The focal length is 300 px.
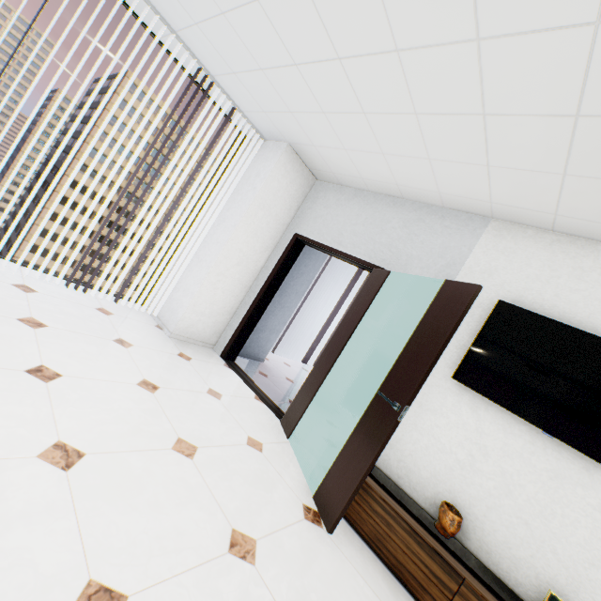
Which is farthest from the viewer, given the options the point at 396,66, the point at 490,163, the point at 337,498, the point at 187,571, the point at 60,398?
the point at 490,163

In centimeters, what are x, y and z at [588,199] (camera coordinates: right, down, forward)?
(206, -72, 215)

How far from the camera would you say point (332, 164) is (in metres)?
3.83

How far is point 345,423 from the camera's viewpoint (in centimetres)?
310

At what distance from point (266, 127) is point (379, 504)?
427 centimetres

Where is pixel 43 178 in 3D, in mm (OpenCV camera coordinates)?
(-54219, -25672, 63438)

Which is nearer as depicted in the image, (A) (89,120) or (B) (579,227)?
(B) (579,227)

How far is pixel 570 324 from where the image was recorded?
2.39 m

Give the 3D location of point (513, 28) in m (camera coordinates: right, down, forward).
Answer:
(1.05, -1.34, 1.49)

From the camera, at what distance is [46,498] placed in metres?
1.31

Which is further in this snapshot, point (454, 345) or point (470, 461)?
point (454, 345)

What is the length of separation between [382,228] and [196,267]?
99.1 inches

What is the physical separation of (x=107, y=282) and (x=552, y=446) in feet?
253

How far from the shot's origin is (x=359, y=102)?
2.55 m

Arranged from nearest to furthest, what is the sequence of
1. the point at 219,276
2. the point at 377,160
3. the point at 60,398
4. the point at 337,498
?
the point at 60,398, the point at 337,498, the point at 377,160, the point at 219,276

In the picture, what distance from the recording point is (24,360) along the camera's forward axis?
79.6 inches

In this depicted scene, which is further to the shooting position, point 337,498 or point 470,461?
point 470,461

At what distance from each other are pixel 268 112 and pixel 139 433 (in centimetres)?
353

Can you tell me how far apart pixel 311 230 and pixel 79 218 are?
228ft

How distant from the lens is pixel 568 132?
180cm

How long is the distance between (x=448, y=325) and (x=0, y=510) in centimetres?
254

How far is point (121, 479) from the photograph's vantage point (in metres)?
1.60

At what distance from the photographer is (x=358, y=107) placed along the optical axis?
2611mm
